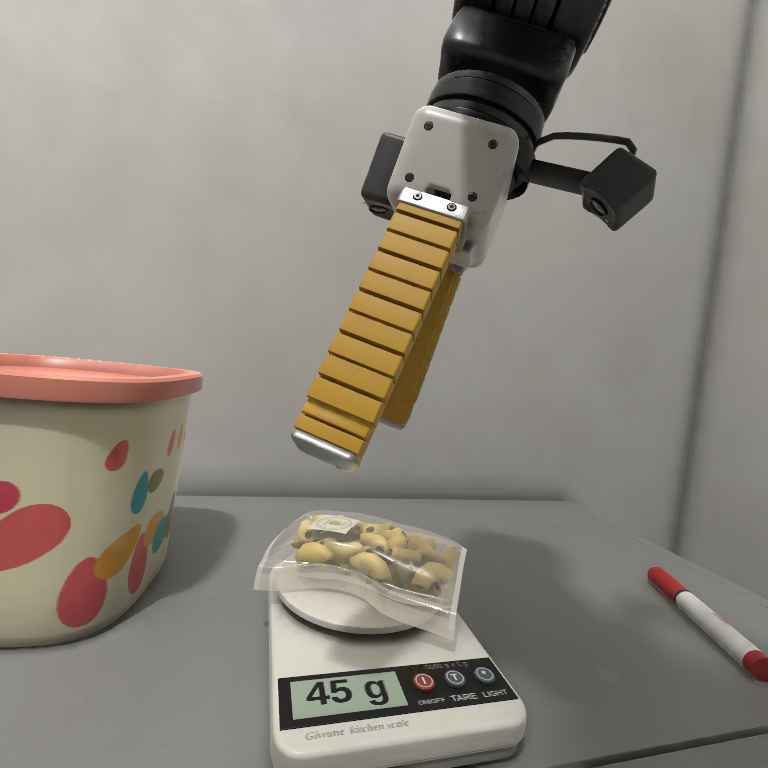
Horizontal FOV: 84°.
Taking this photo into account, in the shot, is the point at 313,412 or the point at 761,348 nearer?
the point at 313,412

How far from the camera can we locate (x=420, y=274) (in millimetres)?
185

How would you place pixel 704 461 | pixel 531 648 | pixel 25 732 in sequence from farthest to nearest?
1. pixel 704 461
2. pixel 531 648
3. pixel 25 732

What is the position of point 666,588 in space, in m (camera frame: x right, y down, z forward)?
(0.261, 0.189, 0.392)

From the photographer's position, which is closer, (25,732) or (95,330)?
(25,732)

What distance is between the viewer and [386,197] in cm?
22.6

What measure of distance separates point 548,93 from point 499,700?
0.307m

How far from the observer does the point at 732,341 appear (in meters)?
0.706

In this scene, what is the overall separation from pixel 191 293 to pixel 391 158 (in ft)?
1.264

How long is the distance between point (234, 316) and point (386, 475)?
0.983ft

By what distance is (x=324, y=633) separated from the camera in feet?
0.850

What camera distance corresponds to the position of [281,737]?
18.6 centimetres

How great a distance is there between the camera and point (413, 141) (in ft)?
0.641

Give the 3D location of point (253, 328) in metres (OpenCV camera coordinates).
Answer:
(-0.168, -0.071, 0.548)

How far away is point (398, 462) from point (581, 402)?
1.055 ft

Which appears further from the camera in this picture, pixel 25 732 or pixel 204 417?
pixel 204 417

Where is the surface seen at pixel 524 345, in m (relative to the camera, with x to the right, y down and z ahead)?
(0.217, -0.059, 0.656)

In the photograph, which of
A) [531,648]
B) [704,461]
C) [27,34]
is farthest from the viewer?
[704,461]

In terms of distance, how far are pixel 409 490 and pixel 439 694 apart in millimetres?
404

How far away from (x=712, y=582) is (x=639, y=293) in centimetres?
45.3

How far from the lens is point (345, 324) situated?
18.3 centimetres

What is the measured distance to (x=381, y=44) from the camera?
56.4 cm

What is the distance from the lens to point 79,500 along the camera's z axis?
24.8 centimetres
